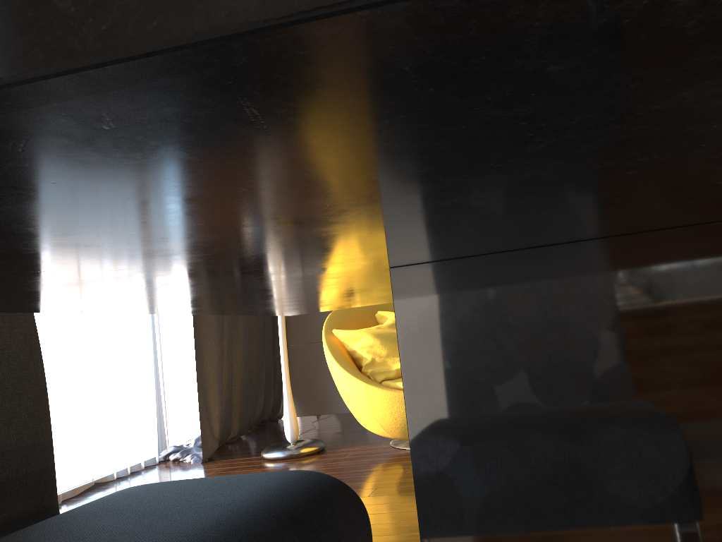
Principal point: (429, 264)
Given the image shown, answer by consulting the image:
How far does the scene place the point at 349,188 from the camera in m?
0.27

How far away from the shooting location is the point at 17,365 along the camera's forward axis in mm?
885

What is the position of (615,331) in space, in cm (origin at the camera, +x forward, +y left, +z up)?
(55, -17, -6)

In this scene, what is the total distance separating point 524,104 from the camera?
0.63 ft

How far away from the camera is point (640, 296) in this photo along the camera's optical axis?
0.55 meters

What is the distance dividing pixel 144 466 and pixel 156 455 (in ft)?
0.33

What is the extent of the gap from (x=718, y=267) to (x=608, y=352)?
0.39 feet

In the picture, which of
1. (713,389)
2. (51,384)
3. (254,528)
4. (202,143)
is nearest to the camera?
(202,143)

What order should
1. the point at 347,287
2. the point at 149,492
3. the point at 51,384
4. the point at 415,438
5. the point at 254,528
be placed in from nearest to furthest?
the point at 415,438
the point at 254,528
the point at 347,287
the point at 149,492
the point at 51,384

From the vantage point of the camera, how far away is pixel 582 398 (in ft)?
1.81

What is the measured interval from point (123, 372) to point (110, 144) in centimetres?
421

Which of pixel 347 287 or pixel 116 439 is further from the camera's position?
pixel 116 439

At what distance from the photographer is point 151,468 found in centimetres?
403

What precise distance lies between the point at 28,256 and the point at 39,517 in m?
0.73

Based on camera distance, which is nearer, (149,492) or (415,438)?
(415,438)

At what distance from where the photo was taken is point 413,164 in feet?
0.81

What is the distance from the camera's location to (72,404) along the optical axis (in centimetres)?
337

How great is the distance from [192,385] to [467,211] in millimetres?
5071

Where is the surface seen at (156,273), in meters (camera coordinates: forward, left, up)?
(0.45, 0.20, -0.01)

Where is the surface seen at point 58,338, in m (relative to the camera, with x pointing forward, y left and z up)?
(3.37, 2.01, -0.40)

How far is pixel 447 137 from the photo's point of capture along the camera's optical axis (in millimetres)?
216

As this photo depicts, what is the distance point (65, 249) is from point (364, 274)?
0.33 m

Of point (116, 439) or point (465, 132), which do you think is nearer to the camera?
point (465, 132)
